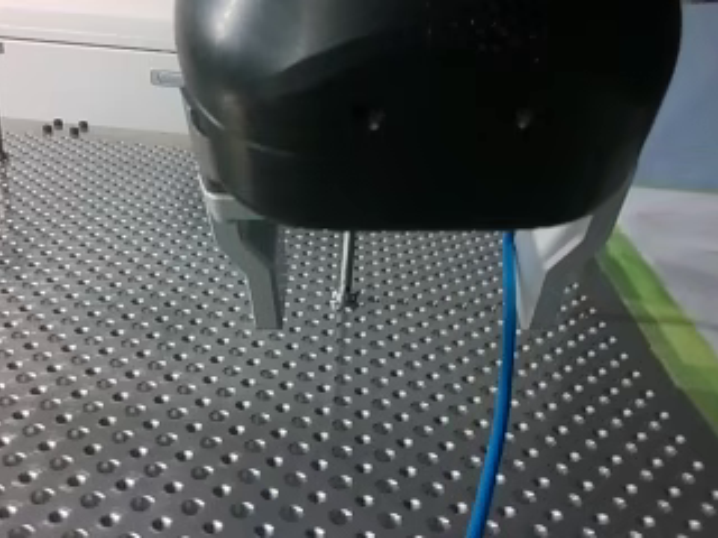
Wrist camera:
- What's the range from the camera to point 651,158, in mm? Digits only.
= 975
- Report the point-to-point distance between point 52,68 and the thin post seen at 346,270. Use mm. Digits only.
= 1005
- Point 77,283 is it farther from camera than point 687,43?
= No.
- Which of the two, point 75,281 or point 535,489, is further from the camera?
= point 75,281
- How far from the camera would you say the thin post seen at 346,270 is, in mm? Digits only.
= 444
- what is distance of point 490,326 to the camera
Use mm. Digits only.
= 439
